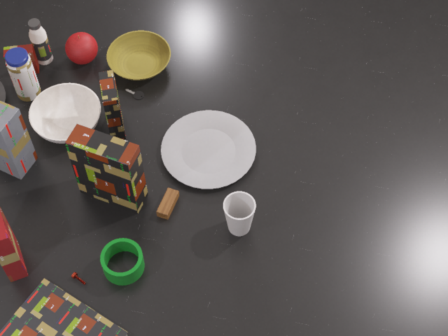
Depth reading at the plate at (208, 149)?
Answer: 1.91 m
closest to cam between the point at (268, 93) and the point at (2, 252)?
Answer: The point at (2, 252)
What is the depth value of the point at (418, 292)?
Answer: 1.70 m
I'd like the distance from the camera to the bowl at (64, 110).
Answer: 1.97 m
Where along the depth axis is the jar at (22, 73), counting from the camera?
Answer: 1.90 m
How far do you reckon the point at (268, 93) is from the bowl at (64, 110)?
Answer: 0.52 m
